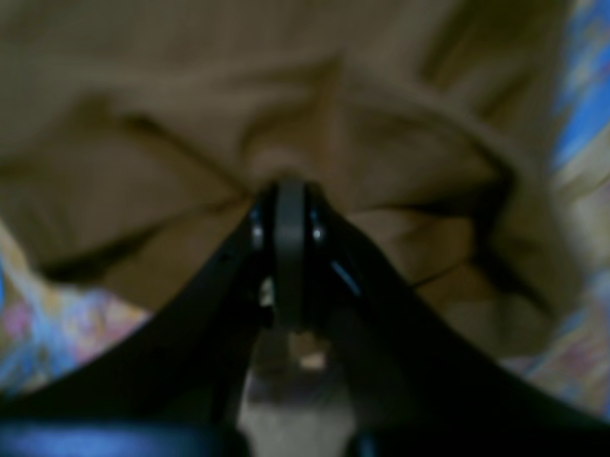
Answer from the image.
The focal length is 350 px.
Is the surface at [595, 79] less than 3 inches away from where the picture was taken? no
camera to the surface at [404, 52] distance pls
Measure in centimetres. Its depth is about 12.7 centimetres.
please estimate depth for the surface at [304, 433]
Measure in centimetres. 13.2 centimetres.
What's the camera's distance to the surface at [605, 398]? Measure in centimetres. I'd estimate 14.0 centimetres.
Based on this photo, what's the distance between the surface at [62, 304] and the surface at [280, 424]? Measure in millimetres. Around 94 millimetres, point to point.
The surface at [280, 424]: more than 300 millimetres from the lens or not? no
